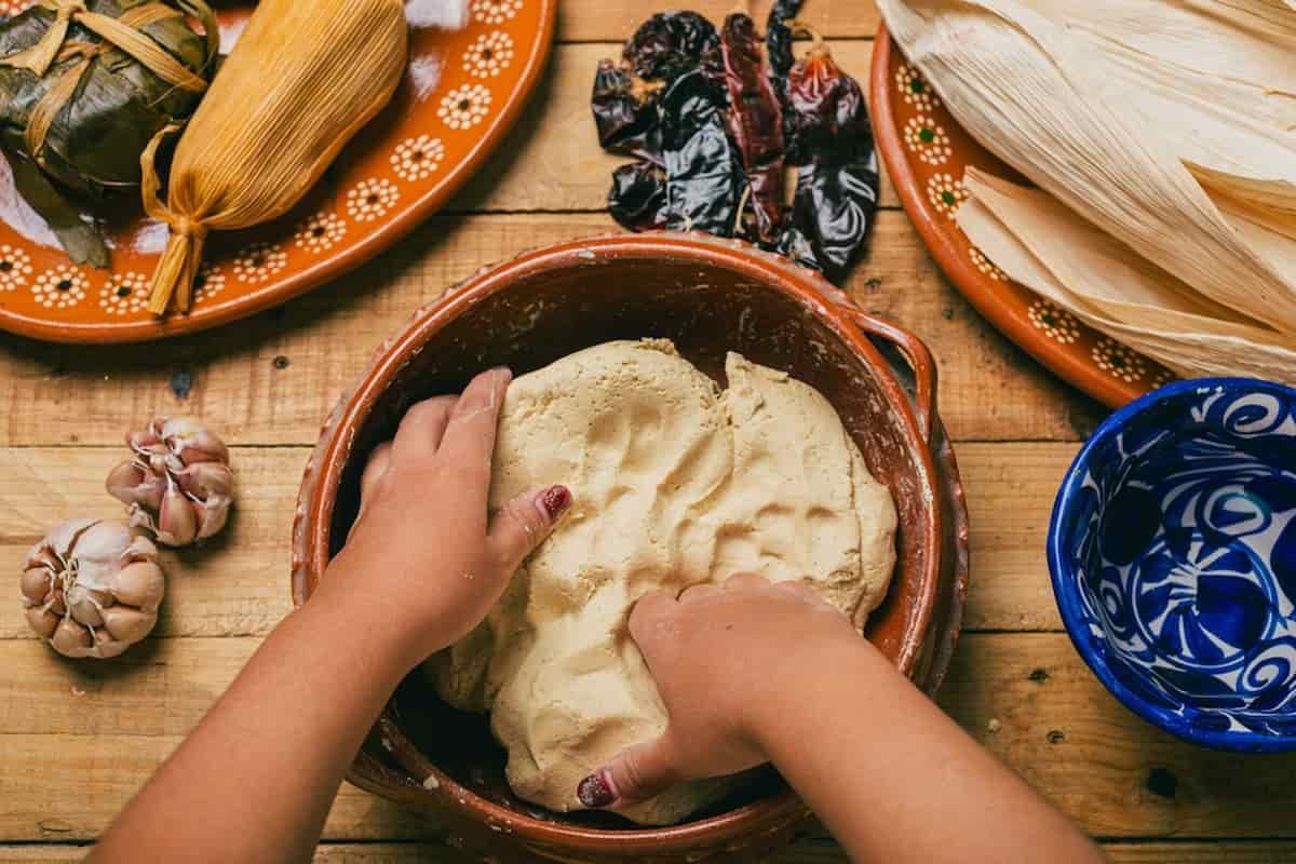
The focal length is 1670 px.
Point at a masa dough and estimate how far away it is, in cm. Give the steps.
Pixel: (646, 538)
Opposite edges: (498, 736), (790, 378)
Apparent span = √((790 - 498)² + (736 - 378)²) = 462 px
True span ≈ 17.4 cm
Distance = focal length × true span / apparent span = 1670 × 17.4 / 462 = 62.9 cm
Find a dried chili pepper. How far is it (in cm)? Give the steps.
Pixel: (832, 161)
Opposite edges: (817, 37), (840, 274)
Apparent span = √((840 - 817)² + (274 - 37)²) = 238 px
True span ≈ 10.1 cm
Distance = focal length × true span / apparent span = 1670 × 10.1 / 238 = 70.9 cm
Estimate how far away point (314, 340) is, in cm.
70.7
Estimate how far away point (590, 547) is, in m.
0.626
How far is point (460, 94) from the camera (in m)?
0.709
